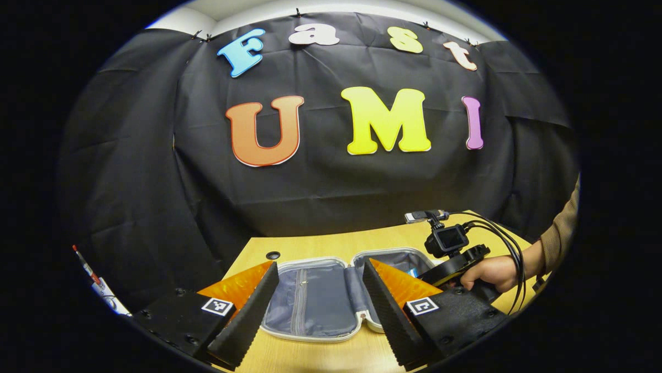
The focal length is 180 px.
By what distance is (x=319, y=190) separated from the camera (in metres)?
0.614

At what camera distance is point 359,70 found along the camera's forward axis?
1.720ft

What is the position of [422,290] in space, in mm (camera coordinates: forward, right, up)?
(79, 57, -72)

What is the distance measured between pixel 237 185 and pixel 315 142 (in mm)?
344

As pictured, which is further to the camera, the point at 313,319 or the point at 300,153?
the point at 300,153

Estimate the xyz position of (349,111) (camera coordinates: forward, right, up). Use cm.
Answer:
(55.9, 6.6, 29.7)

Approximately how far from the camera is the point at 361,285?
293mm

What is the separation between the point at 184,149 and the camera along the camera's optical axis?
52.6cm

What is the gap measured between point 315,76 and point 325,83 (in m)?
0.054

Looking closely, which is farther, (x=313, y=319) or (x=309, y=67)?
(x=309, y=67)

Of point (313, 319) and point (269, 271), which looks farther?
point (313, 319)

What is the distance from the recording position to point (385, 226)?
652 mm

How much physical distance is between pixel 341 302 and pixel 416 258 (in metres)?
0.242

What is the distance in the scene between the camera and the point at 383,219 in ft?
2.117

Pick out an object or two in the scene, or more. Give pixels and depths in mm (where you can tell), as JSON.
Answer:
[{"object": "small suitcase", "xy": [304, 337]}, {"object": "black cloth wall", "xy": [326, 197], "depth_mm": 619}, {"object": "wooden table", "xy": [326, 364]}]

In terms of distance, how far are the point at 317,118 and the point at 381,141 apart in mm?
241

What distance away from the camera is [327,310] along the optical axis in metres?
0.255

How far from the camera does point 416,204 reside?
0.636 m
